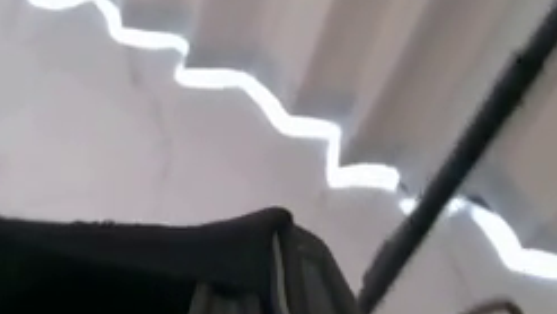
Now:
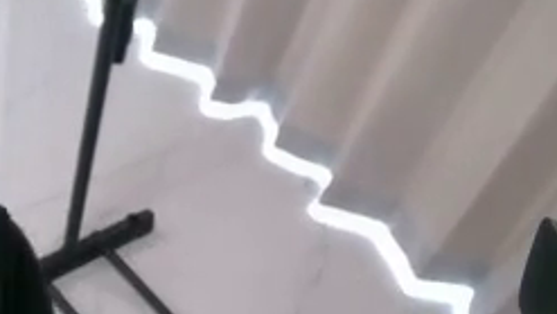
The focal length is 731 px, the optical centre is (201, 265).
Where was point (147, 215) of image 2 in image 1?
out of view
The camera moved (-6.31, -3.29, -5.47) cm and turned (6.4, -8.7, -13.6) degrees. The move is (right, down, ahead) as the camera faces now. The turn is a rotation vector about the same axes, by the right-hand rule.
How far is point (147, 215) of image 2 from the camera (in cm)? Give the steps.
Same point in image 1: out of view, so can't triangulate
Estimated depth ≈ 140.9 cm
